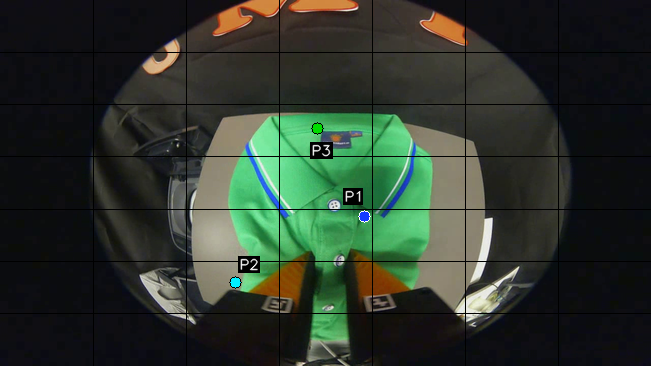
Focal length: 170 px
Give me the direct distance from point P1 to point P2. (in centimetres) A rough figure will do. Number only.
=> 19
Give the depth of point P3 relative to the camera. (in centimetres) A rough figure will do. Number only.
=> 18
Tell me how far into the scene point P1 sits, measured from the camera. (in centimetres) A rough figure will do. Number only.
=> 15
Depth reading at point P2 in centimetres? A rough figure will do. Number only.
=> 15
